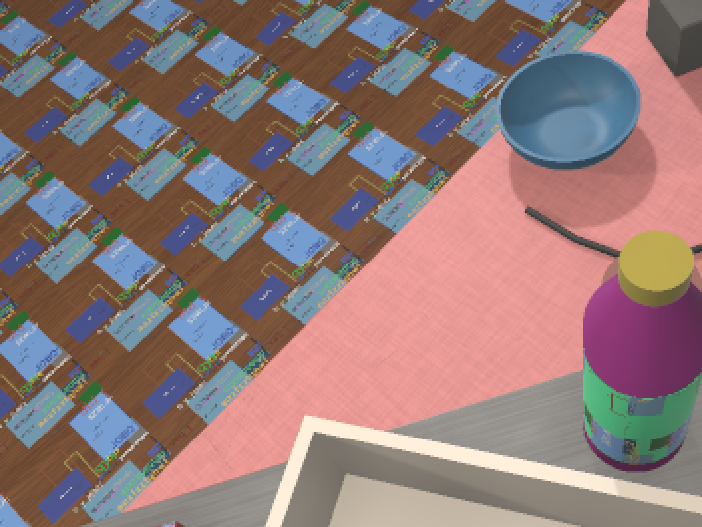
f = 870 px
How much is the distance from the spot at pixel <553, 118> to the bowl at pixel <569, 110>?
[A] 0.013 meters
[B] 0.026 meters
[A]
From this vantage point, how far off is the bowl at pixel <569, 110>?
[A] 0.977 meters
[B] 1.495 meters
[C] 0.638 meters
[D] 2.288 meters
[C]
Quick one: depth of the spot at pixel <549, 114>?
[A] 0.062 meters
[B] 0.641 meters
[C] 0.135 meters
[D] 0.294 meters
[B]
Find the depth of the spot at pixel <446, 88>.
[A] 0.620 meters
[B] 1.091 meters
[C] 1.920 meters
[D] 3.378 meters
[C]
